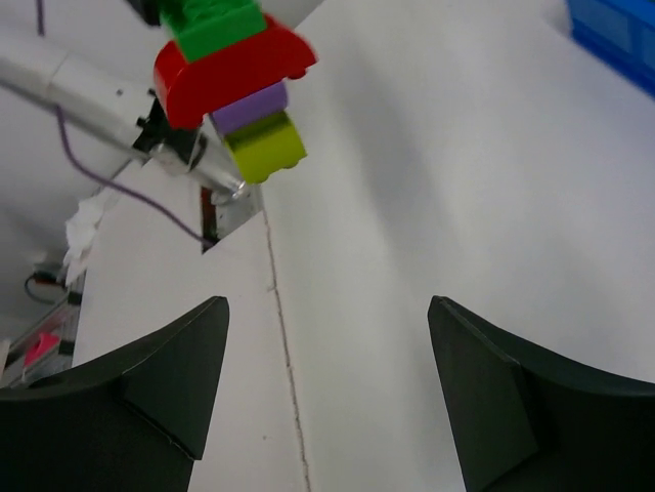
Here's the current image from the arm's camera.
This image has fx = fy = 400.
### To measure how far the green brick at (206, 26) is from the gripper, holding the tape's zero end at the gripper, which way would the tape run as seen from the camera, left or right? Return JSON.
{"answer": "left"}

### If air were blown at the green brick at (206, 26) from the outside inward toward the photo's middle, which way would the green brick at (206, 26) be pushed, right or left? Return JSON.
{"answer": "right"}

